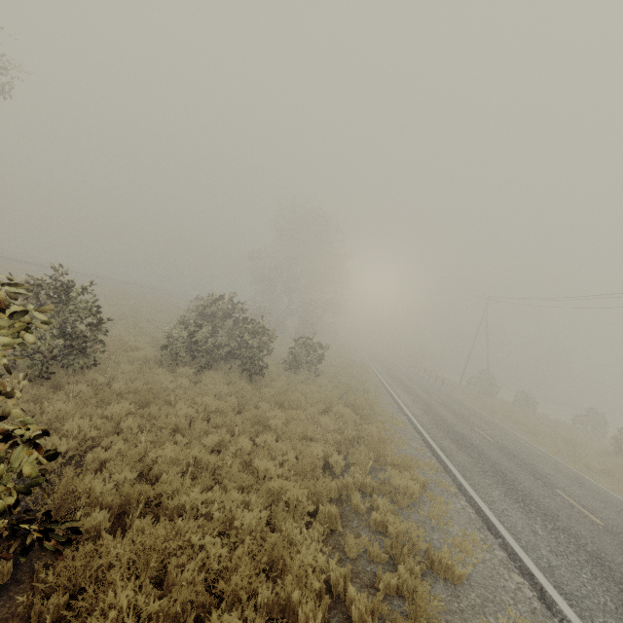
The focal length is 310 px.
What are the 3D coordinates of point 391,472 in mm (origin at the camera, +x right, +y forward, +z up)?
(1903, 7383, -3818)

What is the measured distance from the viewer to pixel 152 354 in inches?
483

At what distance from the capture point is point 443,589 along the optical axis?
4.96 meters

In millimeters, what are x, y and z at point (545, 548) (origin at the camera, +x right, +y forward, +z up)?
(4982, 6629, -5044)

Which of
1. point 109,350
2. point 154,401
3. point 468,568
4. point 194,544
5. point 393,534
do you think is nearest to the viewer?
point 194,544

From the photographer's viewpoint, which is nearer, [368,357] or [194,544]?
[194,544]

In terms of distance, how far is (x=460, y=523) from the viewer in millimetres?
7086

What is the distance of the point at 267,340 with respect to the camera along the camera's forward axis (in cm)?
1444

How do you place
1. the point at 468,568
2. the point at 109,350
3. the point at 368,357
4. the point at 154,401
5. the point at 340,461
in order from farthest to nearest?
the point at 368,357 → the point at 109,350 → the point at 154,401 → the point at 340,461 → the point at 468,568

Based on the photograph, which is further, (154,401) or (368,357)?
(368,357)

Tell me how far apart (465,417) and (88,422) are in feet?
61.8

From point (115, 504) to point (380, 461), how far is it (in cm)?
680

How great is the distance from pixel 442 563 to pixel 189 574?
3910 mm

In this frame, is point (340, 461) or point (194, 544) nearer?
point (194, 544)

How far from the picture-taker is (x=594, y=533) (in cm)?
781

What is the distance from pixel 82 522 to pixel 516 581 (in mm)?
7204

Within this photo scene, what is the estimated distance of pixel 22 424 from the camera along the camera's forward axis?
2.95 m

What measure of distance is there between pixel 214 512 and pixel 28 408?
4682 millimetres
